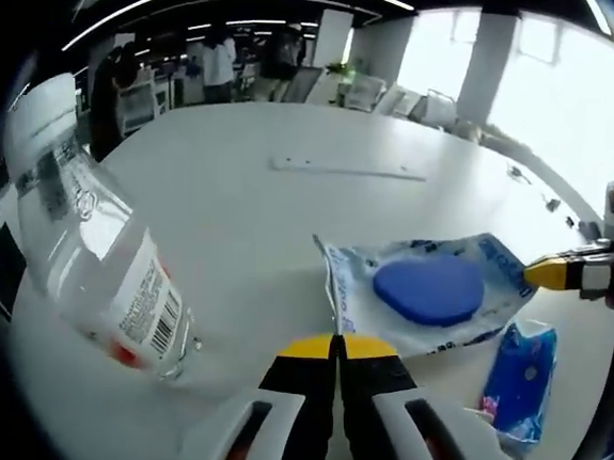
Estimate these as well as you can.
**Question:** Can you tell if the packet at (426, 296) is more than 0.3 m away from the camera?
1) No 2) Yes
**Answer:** 1) No

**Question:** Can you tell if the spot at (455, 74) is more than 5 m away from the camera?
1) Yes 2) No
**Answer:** 2) No

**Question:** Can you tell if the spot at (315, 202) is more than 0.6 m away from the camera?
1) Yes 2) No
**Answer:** 2) No

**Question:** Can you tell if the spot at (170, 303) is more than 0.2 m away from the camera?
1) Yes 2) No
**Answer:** 2) No

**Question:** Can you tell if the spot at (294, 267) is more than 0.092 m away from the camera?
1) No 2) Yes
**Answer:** 2) Yes

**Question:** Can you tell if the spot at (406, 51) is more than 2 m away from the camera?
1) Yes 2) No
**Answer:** 1) Yes

